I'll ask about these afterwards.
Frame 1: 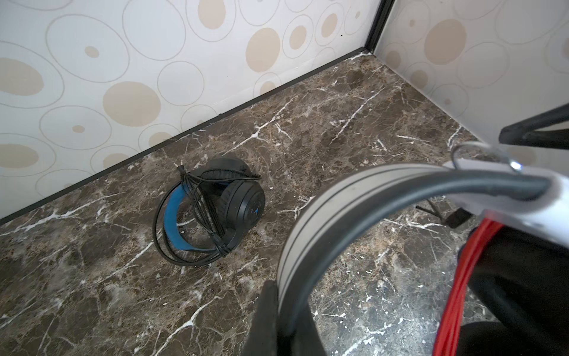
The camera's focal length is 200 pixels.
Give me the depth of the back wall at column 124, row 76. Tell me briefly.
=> Estimated at 15.4 inches.
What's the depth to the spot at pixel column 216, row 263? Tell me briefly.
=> 15.5 inches or so.
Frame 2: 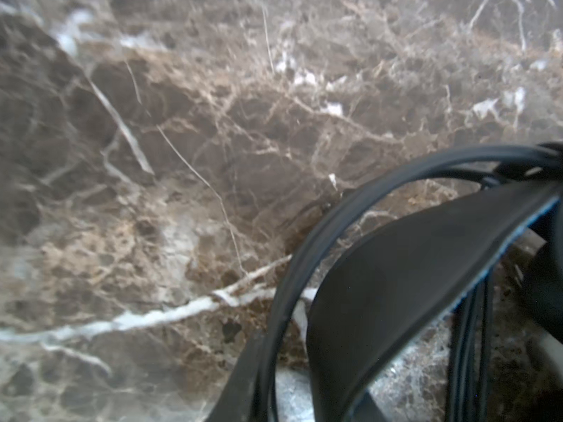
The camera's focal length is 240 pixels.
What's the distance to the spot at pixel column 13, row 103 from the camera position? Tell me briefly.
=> Roughly 3.8 inches.
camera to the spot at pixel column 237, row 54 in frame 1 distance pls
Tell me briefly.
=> The spot at pixel column 237, row 54 in frame 1 sits about 19.3 inches away.
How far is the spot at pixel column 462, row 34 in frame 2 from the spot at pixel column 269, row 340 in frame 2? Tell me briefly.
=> Looks like 7.5 inches.
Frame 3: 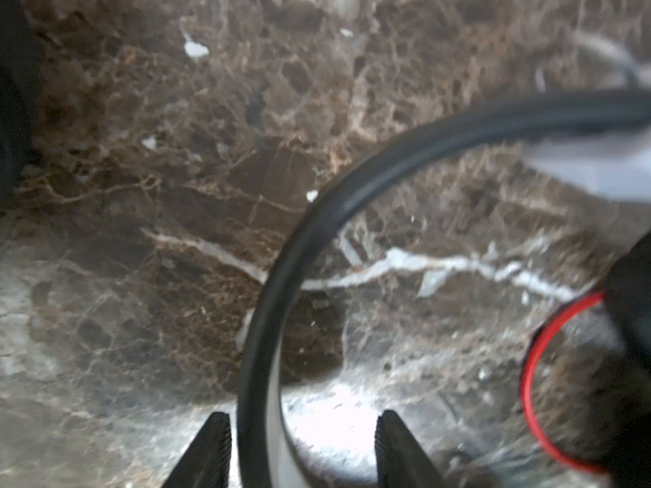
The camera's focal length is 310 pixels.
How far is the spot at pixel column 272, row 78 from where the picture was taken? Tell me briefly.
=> Its depth is about 4.0 inches.
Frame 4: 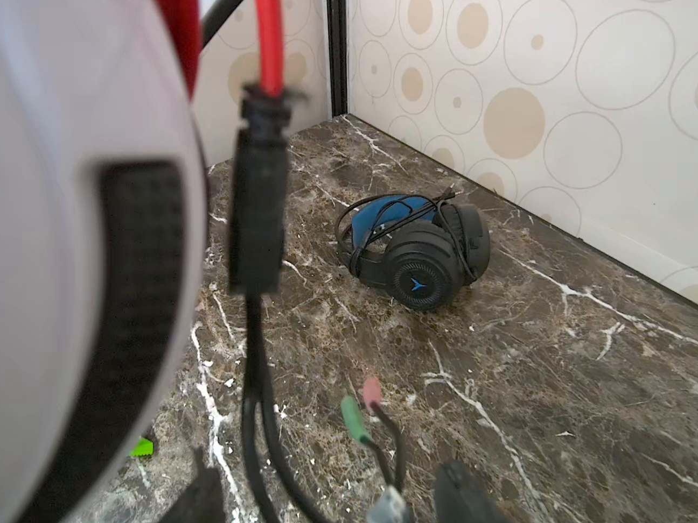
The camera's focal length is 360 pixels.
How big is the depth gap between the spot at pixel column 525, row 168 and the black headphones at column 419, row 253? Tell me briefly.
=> That's about 8.3 inches.
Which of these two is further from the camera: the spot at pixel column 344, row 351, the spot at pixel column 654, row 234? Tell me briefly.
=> The spot at pixel column 654, row 234 is the farther one.
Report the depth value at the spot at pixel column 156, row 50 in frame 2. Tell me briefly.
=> Close to 4.2 inches.
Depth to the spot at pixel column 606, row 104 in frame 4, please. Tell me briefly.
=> Approximately 19.8 inches.
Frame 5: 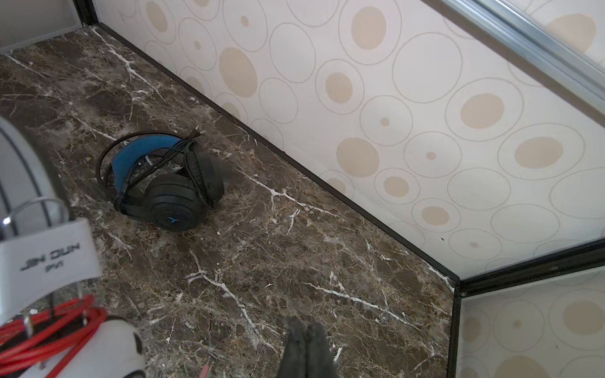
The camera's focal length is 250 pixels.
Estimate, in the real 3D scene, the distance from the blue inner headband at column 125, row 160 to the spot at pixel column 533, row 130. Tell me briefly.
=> Estimated: 27.3 inches.
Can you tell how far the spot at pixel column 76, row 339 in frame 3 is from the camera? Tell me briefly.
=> Looks like 3.7 inches.
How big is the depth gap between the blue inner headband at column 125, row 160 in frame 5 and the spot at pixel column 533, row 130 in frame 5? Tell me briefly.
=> Looks like 3.5 inches.
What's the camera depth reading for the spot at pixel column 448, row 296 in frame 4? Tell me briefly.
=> Depth: 16.9 inches.
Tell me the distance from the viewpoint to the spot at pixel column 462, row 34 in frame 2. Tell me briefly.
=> I'd say 5.4 inches.
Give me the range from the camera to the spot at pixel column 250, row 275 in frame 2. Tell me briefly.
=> It's 4.2 inches away.
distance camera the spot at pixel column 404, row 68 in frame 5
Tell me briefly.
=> Roughly 16.5 inches.
